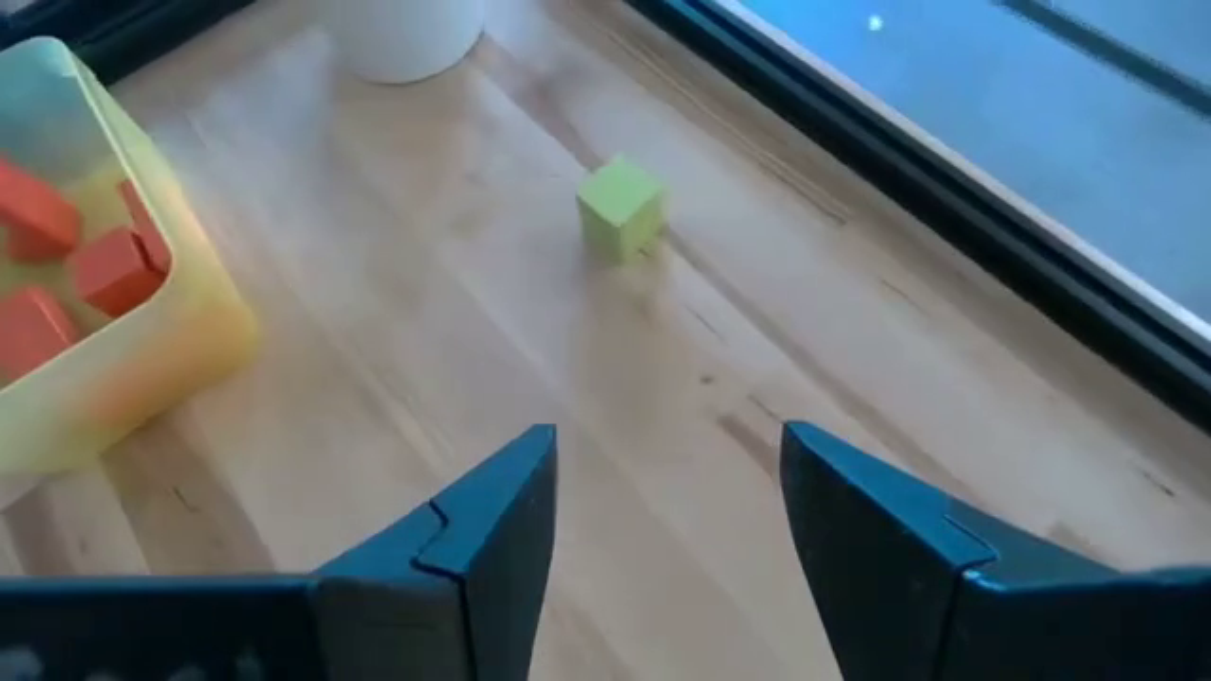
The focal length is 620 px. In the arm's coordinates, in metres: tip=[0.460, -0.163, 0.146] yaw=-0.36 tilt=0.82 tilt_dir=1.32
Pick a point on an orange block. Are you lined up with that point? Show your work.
Orange block: pixel (116, 275)
Going straight down, the gripper lands at: (684, 554)
Gap right in the image ≈ -0.255 m
Gap up in the image ≈ 0.118 m
Image right, in the arm's axes = (cos(yaw), sin(yaw)) = (cos(-0.36), sin(-0.36)) = (0.936, -0.352)
Image up, in the arm's axes = (-sin(yaw), cos(yaw)) = (0.352, 0.936)
Move = gap right · image right + gap up · image up = -0.255 · (0.936, -0.352) + 0.118 · (0.352, 0.936) = (-0.197, 0.200) m
New position = tip + move = (0.460, -0.163) + (-0.197, 0.200) = (0.263, 0.037) m
Length of the move = √((-0.197)² + 0.200²) = 0.281 m
Lined up (within 0.02 m)? 0.281 ≥ 0.02, so no
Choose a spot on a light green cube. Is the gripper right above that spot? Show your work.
Light green cube: pixel (619, 197)
Going straight down, the gripper lands at: (684, 554)
Gap right in the image ≈ -0.023 m
Gap up in the image ≈ 0.148 m
Image right, in the arm's axes = (cos(yaw), sin(yaw)) = (cos(-0.36), sin(-0.36)) = (0.936, -0.352)
Image up, in the arm's axes = (-sin(yaw), cos(yaw)) = (0.352, 0.936)
Move = gap right · image right + gap up · image up = -0.023 · (0.936, -0.352) + 0.148 · (0.352, 0.936) = (0.031, 0.147) m
New position = tip + move = (0.460, -0.163) + (0.031, 0.147) = (0.491, -0.016) m
Length of the move = √(0.031² + 0.147²) = 0.150 m
Lined up (within 0.02 m)? 0.150 ≥ 0.02, so no
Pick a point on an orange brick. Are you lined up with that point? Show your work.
Orange brick: pixel (40, 218)
Going straight down, the gripper lands at: (684, 554)
Gap right in the image ≈ -0.316 m
Gap up in the image ≈ 0.157 m
Image right, in the arm's axes = (cos(yaw), sin(yaw)) = (cos(-0.36), sin(-0.36)) = (0.936, -0.352)
Image up, in the arm's axes = (-sin(yaw), cos(yaw)) = (0.352, 0.936)
Move = gap right · image right + gap up · image up = -0.316 · (0.936, -0.352) + 0.157 · (0.352, 0.936) = (-0.241, 0.258) m
New position = tip + move = (0.460, -0.163) + (-0.241, 0.258) = (0.219, 0.095) m
Length of the move = √((-0.241)² + 0.258²) = 0.353 m
Lined up (within 0.02 m)? 0.353 ≥ 0.02, so no
